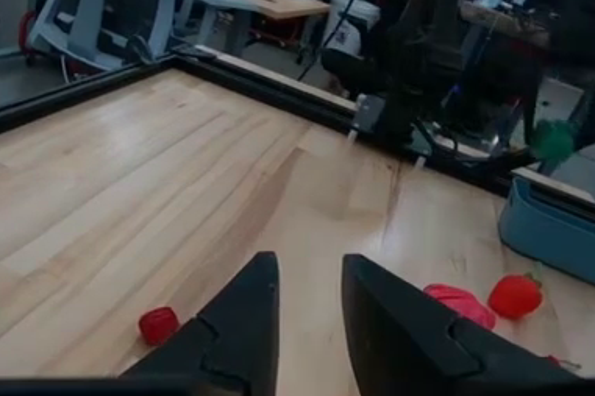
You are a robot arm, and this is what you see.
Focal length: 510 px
How much does the wrist need to advance for the fingertips to be even with the red toy fruit near <516, 297>?
Options: 12.2 inches | 64.4 inches | 21.2 inches | 37.0 inches
12.2 inches
For alignment with the red toy fruit near <516, 297>, what lateral step should the arm take?
Options: right 8.7 inches | left 8.7 inches
right 8.7 inches
Homework: given the wrist camera view, must the robot's hand move up or down to point directly at the red toy fruit near <516, 297>?
Options: down | up
down
